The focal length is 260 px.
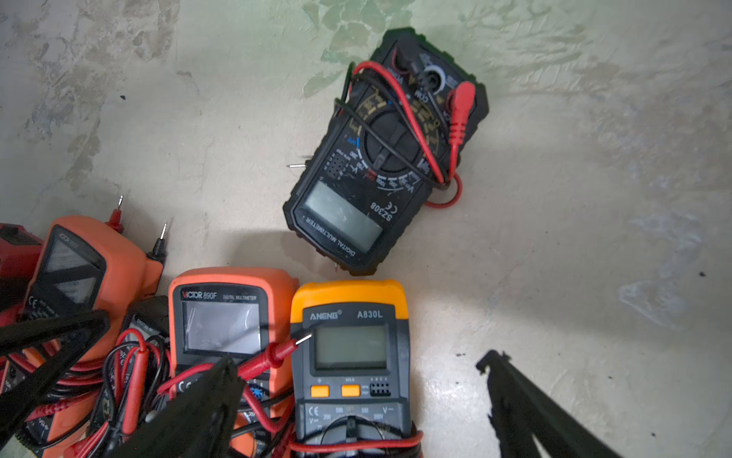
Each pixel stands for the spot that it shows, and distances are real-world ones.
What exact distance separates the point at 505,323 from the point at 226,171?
23.3 cm

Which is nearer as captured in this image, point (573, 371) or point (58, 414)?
point (573, 371)

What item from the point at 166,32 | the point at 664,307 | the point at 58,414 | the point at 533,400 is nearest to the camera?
the point at 533,400

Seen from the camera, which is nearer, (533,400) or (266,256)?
(533,400)

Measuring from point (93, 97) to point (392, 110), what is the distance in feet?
1.07

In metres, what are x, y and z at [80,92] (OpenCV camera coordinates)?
(-0.295, -0.131, 0.268)

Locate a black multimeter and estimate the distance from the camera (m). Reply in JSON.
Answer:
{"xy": [386, 158], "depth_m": 0.138}

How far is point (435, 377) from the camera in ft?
0.55

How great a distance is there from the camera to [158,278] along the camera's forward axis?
226 mm

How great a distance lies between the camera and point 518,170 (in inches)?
6.34

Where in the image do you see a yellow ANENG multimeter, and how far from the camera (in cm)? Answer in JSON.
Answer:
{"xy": [350, 349], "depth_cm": 14.6}

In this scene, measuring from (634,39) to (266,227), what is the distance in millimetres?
262

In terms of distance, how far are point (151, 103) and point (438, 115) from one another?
0.27 meters

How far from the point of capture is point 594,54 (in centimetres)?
15.4

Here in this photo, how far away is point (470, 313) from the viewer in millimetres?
164

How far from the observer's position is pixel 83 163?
262mm

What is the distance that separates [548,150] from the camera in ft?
0.52

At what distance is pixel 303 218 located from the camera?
0.489 feet

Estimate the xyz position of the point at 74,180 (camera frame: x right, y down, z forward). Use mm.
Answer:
(-297, -44, 264)
